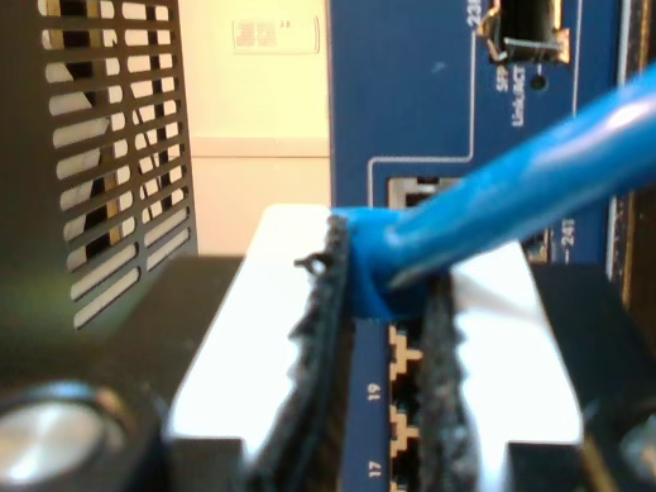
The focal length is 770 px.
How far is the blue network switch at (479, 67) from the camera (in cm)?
11.9
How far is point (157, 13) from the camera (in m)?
0.49
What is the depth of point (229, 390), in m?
0.07
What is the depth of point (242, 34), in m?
2.62
